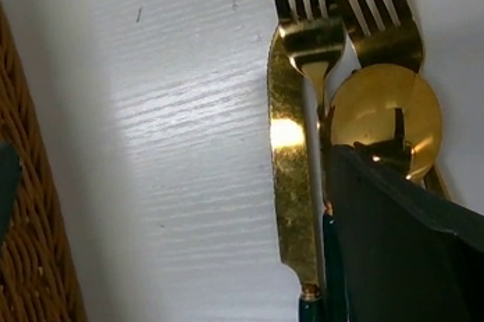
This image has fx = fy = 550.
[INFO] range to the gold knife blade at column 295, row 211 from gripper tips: 9 cm.
